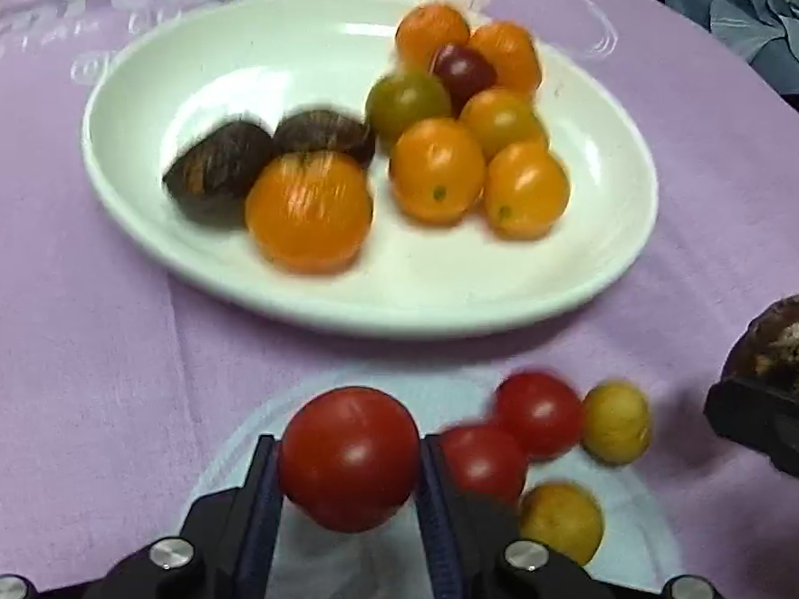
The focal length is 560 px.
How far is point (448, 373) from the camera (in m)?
0.18
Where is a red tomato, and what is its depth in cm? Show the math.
Location: (348, 450)
Opposite edges: (280, 459), (418, 459)
Size in pixels = 418 - 280 = 138 px
Real size ≈ 2.8 cm
Depth = focal length · real size / size in pixels = 560 · 2.8 / 138 = 11.4 cm
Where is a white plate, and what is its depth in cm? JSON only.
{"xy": [273, 53], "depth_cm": 28.7}
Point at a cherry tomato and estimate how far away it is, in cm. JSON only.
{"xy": [484, 458], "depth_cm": 14.2}
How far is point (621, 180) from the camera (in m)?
0.23
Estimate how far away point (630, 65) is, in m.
0.33
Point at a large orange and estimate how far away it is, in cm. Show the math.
Location: (308, 208)
Opposite edges: (245, 212), (372, 212)
Size in pixels = 372 - 245 = 127 px
Real size ≈ 4.2 cm
Depth = focal length · real size / size in pixels = 560 · 4.2 / 127 = 18.5 cm
